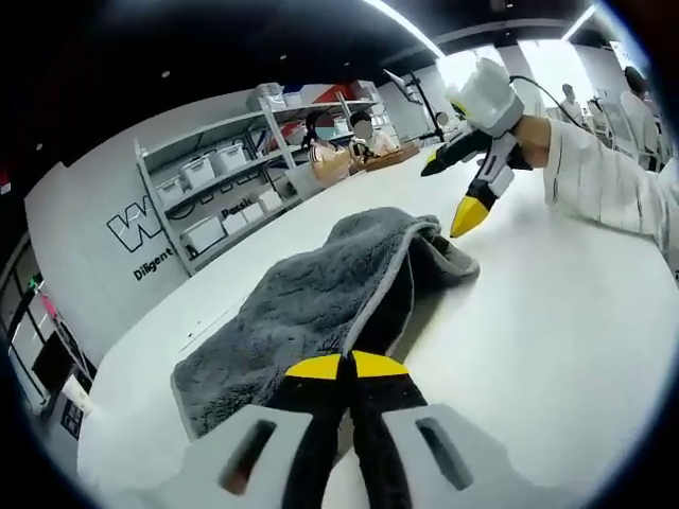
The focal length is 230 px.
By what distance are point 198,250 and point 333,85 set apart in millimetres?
4427

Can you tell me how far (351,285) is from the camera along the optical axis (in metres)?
0.180

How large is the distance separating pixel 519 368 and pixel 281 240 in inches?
23.11

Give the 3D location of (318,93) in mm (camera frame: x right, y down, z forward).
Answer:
(-505, -3260, 3684)

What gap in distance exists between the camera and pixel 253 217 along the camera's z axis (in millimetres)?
2332

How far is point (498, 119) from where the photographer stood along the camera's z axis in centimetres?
15.8

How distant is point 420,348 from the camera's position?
0.140m

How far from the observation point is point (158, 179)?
175.8 centimetres

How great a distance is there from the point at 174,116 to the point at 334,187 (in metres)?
2.562

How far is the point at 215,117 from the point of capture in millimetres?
2242

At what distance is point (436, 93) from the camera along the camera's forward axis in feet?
14.037

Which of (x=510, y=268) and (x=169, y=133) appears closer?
(x=510, y=268)

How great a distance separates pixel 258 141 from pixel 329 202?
8.553 feet

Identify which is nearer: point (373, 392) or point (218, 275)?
point (373, 392)

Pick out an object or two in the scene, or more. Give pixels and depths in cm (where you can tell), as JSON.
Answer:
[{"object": "white sleeve", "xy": [605, 180]}, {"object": "white bench", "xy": [553, 318]}, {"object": "grey towel", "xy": [318, 296], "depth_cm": 19.2}]

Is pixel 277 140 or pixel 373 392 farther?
pixel 277 140

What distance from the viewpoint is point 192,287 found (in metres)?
0.601

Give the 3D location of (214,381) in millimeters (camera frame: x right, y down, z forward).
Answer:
(-113, 111, 151)
